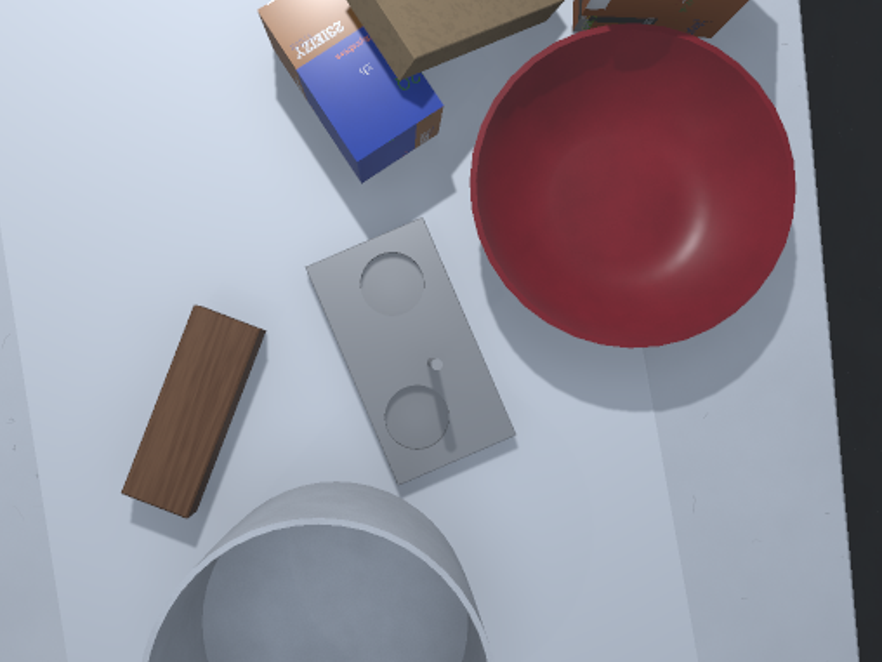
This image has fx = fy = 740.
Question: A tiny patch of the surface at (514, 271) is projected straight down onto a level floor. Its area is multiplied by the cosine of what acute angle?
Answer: Approximately 54 deg.

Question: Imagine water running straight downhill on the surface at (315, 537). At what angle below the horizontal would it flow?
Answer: Approximately 0 deg.

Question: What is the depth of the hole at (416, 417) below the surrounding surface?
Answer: Approximately 0.5cm.

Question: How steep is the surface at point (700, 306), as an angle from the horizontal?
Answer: Approximately 55 deg.

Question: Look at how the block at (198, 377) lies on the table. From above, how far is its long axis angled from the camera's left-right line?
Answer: Approximately 69 deg.

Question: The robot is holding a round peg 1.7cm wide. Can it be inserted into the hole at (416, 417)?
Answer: Yes.

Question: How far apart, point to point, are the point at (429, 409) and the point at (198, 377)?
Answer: Approximately 11.4cm.

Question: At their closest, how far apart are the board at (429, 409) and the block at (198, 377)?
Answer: Approximately 3.1cm.

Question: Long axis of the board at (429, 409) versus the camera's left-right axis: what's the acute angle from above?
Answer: Approximately 67 deg.

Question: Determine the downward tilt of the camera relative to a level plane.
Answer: Approximately 86 deg.

